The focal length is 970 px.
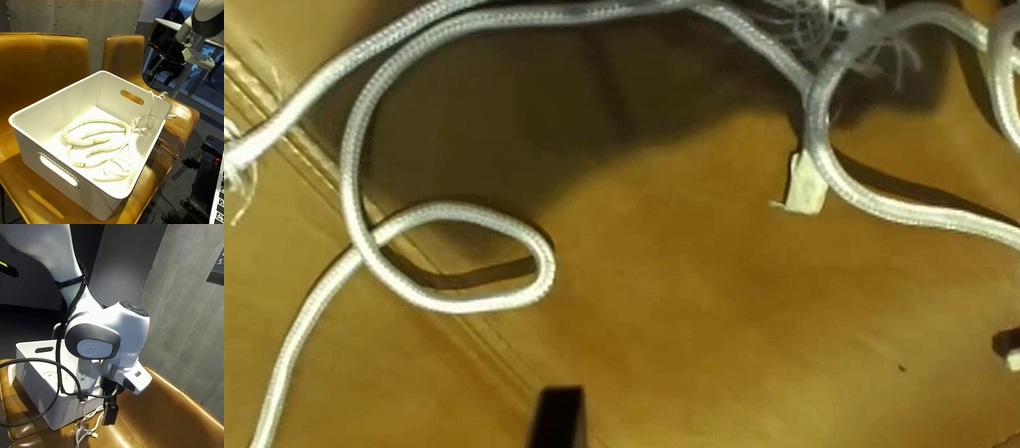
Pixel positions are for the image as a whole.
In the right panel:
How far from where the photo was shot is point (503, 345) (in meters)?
0.35

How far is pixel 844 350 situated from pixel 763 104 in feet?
0.34

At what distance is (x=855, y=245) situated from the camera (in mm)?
344

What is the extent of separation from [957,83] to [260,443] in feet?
0.90

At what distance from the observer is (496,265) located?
0.34 m

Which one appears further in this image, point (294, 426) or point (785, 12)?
point (294, 426)

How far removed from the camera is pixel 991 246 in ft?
1.13

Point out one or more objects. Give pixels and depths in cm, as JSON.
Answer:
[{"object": "chair seat", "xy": [759, 307], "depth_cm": 35.3}]

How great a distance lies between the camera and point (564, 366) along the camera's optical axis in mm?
358

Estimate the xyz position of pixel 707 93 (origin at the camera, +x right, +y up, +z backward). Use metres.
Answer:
(0.028, 0.042, -0.320)

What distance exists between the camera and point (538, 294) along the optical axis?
33.6cm

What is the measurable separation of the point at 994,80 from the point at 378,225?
206mm

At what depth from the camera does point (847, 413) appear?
36.8cm

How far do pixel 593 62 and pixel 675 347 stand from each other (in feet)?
0.36

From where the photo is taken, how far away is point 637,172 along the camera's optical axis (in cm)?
33.0

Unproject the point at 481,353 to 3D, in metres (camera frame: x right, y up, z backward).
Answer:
(-0.051, -0.047, -0.354)

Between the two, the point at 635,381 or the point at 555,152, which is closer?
the point at 555,152
